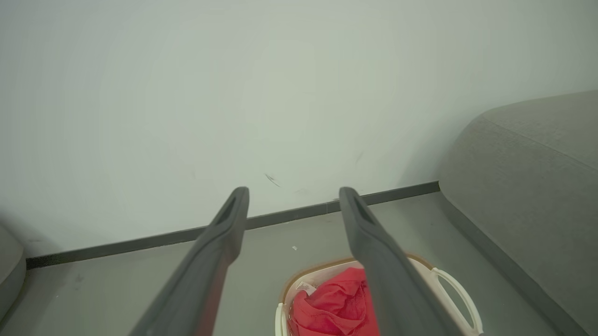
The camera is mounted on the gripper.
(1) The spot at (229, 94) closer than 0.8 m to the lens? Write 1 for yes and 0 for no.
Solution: 1
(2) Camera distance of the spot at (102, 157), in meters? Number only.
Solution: 0.530
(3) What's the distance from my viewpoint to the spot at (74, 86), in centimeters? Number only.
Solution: 44.7
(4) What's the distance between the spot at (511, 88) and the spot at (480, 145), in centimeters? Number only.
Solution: 28.3
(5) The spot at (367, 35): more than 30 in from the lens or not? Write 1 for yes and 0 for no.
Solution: 0
